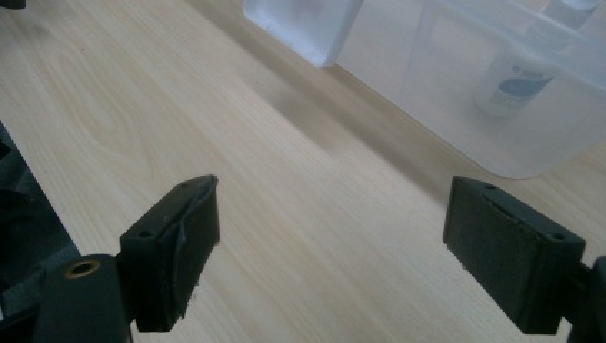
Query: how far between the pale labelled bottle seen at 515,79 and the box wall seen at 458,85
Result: 4.0cm
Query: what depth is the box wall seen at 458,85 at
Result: 21.0cm
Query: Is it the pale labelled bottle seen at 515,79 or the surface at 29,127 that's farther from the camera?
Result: The surface at 29,127
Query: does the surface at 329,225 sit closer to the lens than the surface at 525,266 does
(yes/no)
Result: No
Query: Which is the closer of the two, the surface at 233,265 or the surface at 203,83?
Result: The surface at 233,265
